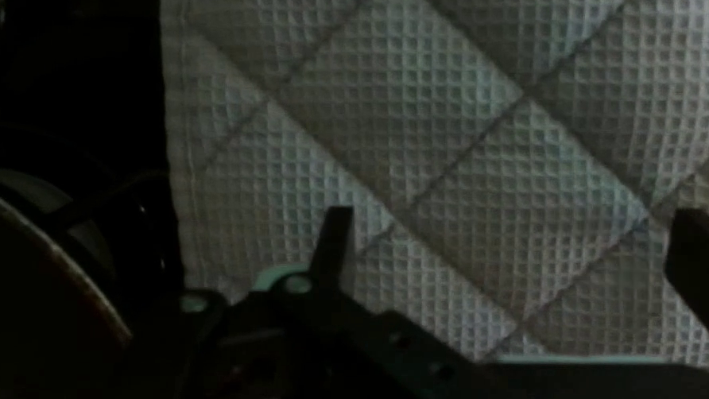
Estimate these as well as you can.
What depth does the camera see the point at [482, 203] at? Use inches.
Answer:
Approximately 6.5 in
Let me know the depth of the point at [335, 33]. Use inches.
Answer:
Approximately 6.2 in
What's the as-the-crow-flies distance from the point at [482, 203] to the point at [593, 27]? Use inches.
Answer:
Approximately 2.2 in
